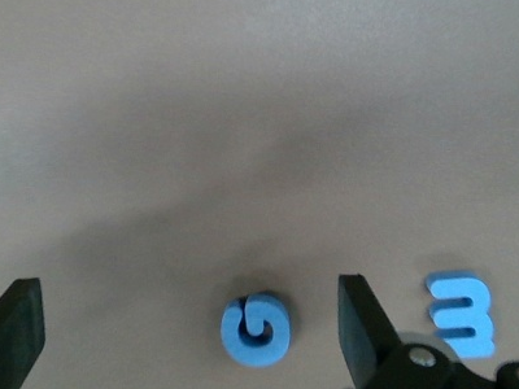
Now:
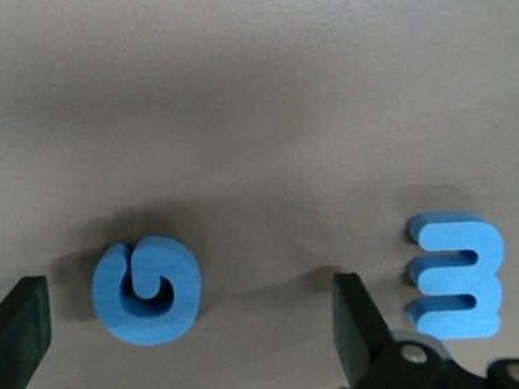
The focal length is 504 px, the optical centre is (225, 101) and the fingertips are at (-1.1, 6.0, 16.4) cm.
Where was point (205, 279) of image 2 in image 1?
[293, 321]
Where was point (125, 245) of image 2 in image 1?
[239, 301]
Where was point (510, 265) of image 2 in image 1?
[496, 306]
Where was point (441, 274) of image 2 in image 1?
[449, 313]
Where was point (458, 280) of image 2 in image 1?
[461, 318]
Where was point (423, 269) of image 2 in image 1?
[437, 310]
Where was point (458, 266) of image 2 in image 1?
[460, 308]
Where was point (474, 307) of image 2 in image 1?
[474, 336]
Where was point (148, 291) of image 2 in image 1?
[256, 330]
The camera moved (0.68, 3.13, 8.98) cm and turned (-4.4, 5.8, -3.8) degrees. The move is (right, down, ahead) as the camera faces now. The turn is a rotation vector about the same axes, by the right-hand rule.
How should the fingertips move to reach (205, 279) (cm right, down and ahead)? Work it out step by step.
Match in image 1: (293, 321)
Lens distortion: small
Without the rotation = (293, 321) rotated by (4.4, -5.8, 3.8) degrees = (227, 277)
Disparity in x = 227 − 205 = 22 px
Pixels from centre = 227 − 225 = 2 px
Depth = (focal length × move right − pixels from centre × move ahead) / disparity = (504 × 0.68 − 2 × 8.98) / 22 = (342.72 − 17.96) / 22 = 324.76 / 22 = 14.8 cm
Right of the camera = (x − centre x) × depth / focal length = (205 − 225) × 14.8 / 504 = -0.6 cm
Down from the camera = (y − centre y) × depth / focal length = (279 − 101) × 14.8 / 504 = 5.2 cm
Offset = (right, down, depth) − fingertips = (-0.6, 5.2, 14.8) − (-1.1, 6.0, 16.4) = (0.5, -0.8, -1.6) cm
Between the fingers? yes
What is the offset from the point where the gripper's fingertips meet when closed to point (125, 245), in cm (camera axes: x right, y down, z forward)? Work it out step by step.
Match in image 1: (239, 301)
Lens distortion: small
Without the rotation = (239, 301) rotated by (4.4, -5.8, 3.8) degrees = (176, 257)
Disparity in x = 176 − 125 = 51 px
Pixels from centre = 176 − 225 = -49 px
Depth = (focal length × move right − pixels from centre × move ahead) / disparity = (504 × 0.68 − (-49) × 8.98) / 51 = (342.72 − (-440.02)) / 51 = 782.74 / 51 = 15.3 cm
Right of the camera = (x − centre x) × depth / focal length = (125 − 225) × 15.3 / 504 = -3.0 cm
Down from the camera = (y − centre y) × depth / focal length = (245 − 101) × 15.3 / 504 = 4.4 cm
Offset = (right, down, depth) − fingertips = (-3.0, 4.4, 15.3) − (-1.1, 6.0, 16.4) = (-1.9, -1.6, -1.1) cm
Between the fingers? maybe
